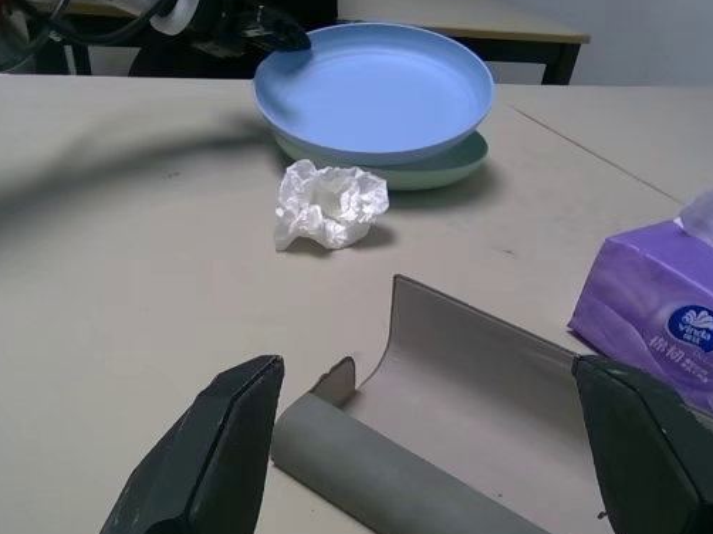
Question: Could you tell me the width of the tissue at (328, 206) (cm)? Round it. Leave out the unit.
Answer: 7

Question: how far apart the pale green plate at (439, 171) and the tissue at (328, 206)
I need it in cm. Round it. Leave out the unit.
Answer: 11

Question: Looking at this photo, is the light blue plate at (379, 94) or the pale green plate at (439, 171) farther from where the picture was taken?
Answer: light blue plate

